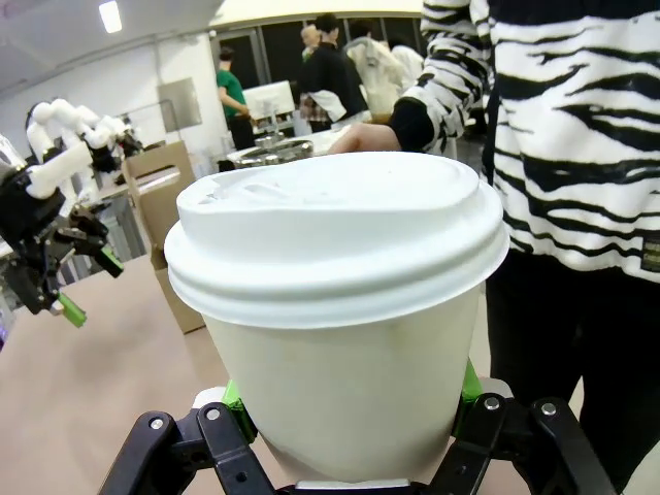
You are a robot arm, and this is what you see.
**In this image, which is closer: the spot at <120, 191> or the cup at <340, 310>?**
cup at <340, 310>

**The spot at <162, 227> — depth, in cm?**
48.0

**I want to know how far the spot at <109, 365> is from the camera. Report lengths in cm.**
40.9

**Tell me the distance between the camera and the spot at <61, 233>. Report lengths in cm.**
34.1

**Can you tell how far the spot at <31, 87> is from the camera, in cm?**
414.8

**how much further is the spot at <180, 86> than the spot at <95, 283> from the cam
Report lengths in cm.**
478.7

